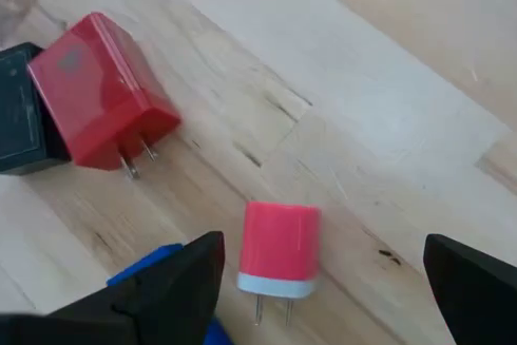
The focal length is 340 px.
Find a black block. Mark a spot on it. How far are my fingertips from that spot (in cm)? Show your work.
Where the fingertips would meet: pixel (326, 248), depth ≈ 10.9 cm
Black block: pixel (14, 106), depth ≈ 17.3 cm
Ahead = object depth - fingertip depth = 17.3 - 10.9 = 6.4 cm
Right of the fingertips ≈ -15.2 cm
Down from the fingertips ≈ -6.1 cm
Total distance = √(ahead² + right² + down²) = √(6.4² + (-15.2)² + (-6.1)²) = 17.6 cm
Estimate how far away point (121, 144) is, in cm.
15.8
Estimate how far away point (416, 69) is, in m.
0.150
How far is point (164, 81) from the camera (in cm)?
17.5
